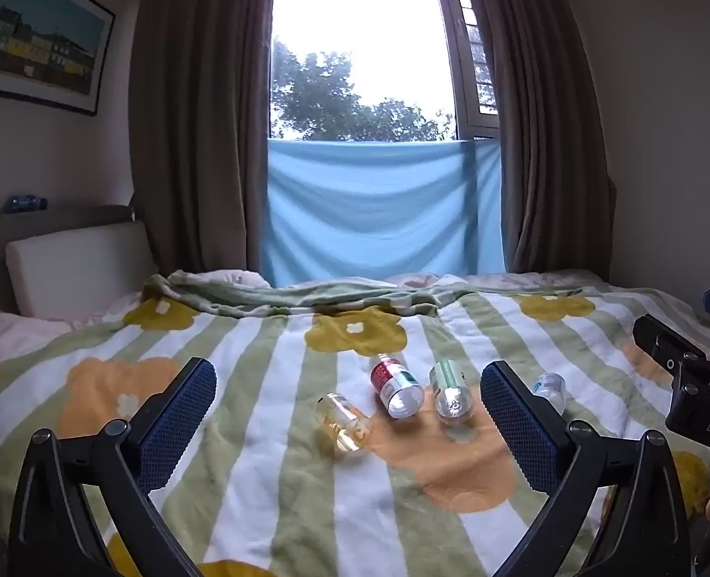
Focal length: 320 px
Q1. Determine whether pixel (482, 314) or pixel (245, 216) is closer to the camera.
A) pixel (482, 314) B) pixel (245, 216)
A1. A

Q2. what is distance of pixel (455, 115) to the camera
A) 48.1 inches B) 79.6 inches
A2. A

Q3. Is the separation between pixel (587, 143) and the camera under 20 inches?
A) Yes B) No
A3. B

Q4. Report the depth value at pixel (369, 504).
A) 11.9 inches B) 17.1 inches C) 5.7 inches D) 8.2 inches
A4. A

